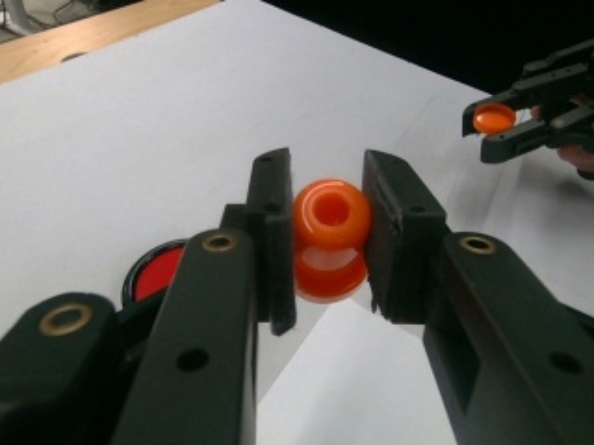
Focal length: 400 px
So how far away from us is the point at <388, 125> in this picture?

0.386 metres

depth from camera for the point at <117, 241>

0.245 metres

need distance the point at <388, 125> to the point at <361, 102>

0.041 metres

Am I right that the point at <580, 271> is closer to the camera than the point at <171, 269>, or not?

no

Does the gap between the lens and the point at <361, 102> exceed 1 metre?

no

